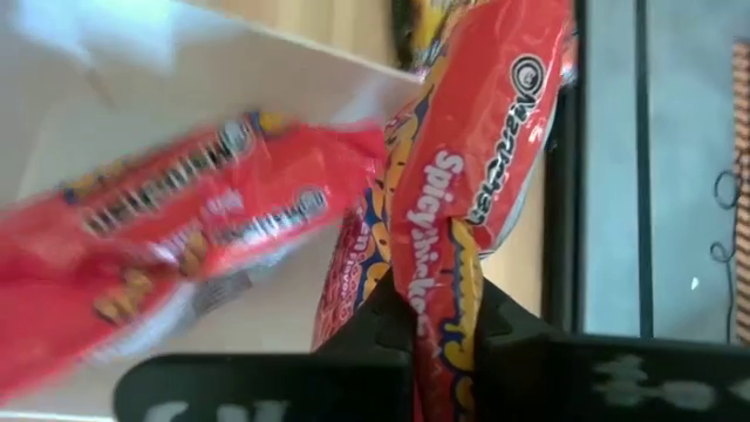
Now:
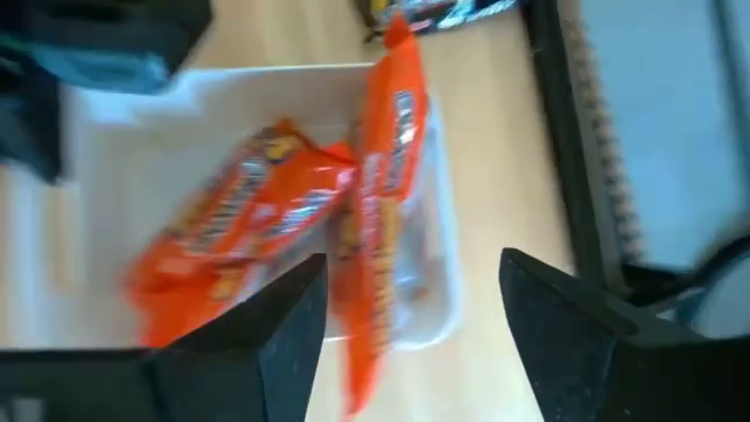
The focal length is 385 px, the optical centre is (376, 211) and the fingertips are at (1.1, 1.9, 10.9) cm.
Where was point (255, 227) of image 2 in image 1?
[205, 220]
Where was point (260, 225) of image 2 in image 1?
[214, 220]
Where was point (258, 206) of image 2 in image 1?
[220, 191]
